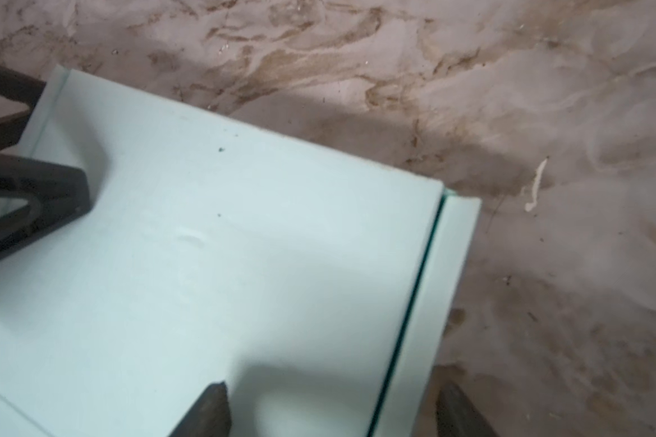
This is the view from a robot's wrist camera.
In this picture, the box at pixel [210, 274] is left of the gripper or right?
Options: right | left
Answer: left
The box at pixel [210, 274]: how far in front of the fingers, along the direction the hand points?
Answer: 2.3 cm
